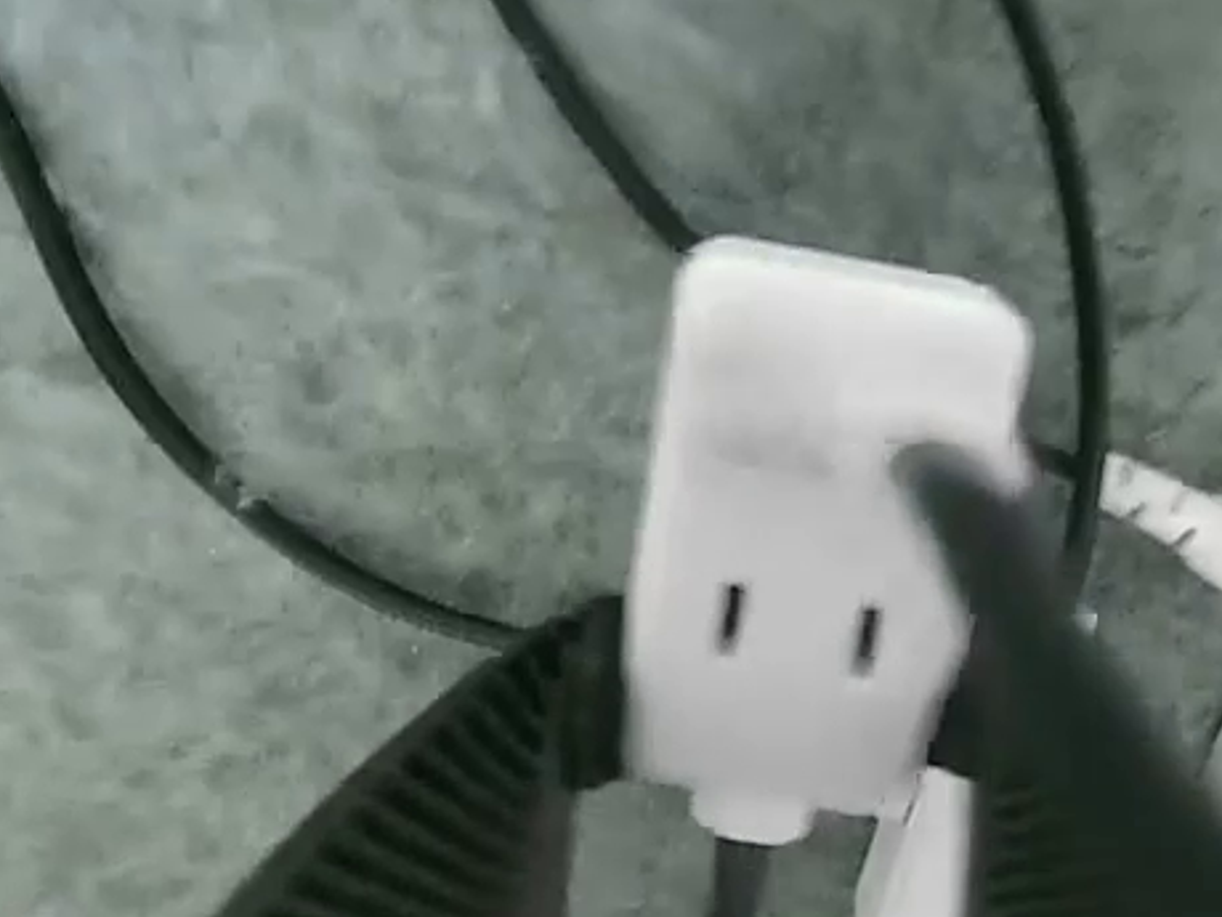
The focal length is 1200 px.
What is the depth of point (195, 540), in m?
0.171
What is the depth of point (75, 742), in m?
0.176
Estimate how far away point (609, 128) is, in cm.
16.1
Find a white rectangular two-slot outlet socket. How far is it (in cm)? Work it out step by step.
Pixel: (795, 617)
Edges: (788, 800), (866, 261)
Span in pixels = √((866 - 788)² + (800 - 261)²) = 545 px
Actual span ≈ 5.3 cm
Depth = focal length · actual span / span in pixels = 1200 · 5.3 / 545 = 11.7 cm
